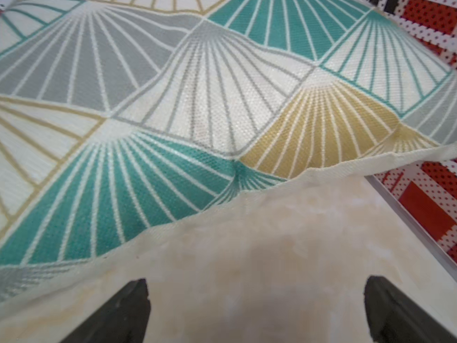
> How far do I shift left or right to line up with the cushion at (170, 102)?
4.4 cm left
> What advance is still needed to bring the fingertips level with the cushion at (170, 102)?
6.5 cm
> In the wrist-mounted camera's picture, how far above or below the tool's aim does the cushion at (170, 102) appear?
5.9 cm up
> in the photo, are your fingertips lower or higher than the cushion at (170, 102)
lower
